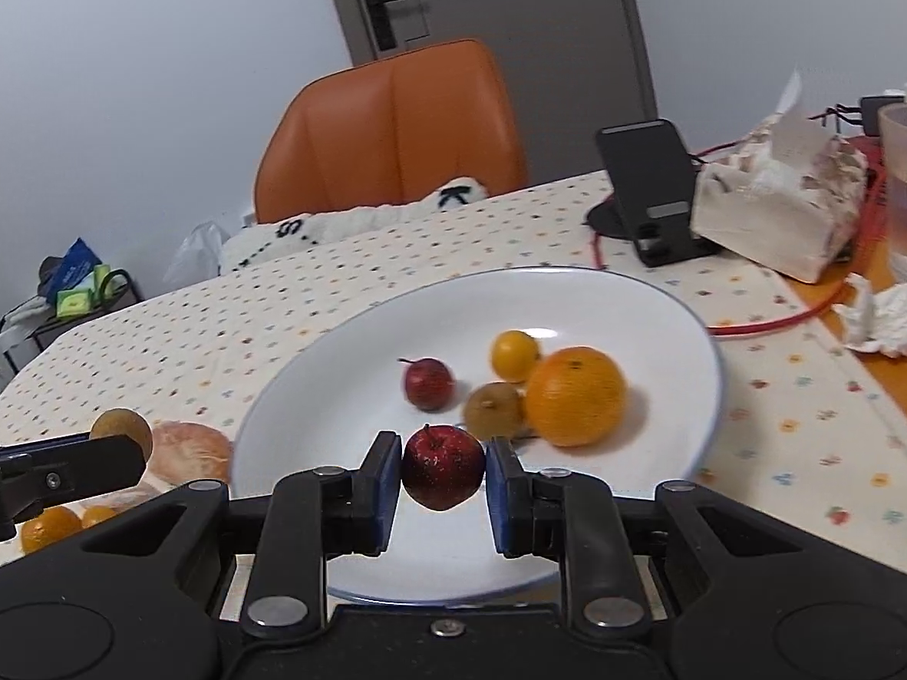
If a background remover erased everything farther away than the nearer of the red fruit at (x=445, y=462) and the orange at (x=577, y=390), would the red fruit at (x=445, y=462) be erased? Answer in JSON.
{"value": "no"}

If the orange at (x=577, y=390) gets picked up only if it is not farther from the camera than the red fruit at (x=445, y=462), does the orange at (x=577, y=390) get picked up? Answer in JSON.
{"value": "no"}

